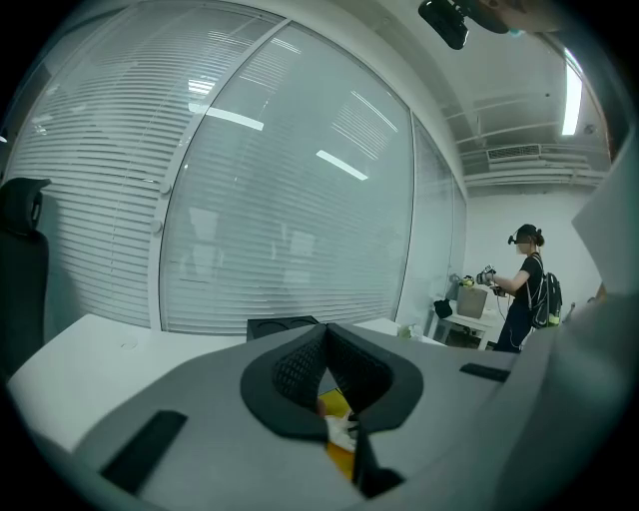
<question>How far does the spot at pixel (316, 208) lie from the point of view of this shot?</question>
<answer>approx. 49.5 cm</answer>
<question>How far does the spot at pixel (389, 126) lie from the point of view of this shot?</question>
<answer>approx. 67.6 cm</answer>
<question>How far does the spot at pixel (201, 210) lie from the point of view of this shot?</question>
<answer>approx. 32.3 cm</answer>
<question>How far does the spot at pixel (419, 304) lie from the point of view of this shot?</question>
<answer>approx. 99.9 cm</answer>
